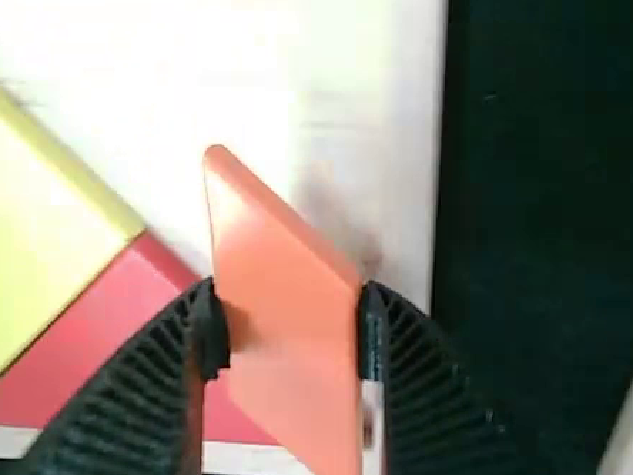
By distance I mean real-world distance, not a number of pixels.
Estimate the distance that separates the point at [214, 30] and the point at [424, 365]. 7.2 cm
So how far away from us is the point at [301, 380] in this picture? 12.8 cm
How far away does the point at [424, 365] sit from the point where this was shot? 10.3 cm
Distance of the point at [140, 358] from the lens? 10.4 cm
From the viewpoint of this shot, is the point at [404, 190] under 9 cm away? no
From the camera, how far is the point at [434, 317]? 14.2 cm
Is the point at [214, 30] farther from the camera than the point at [20, 271]? no
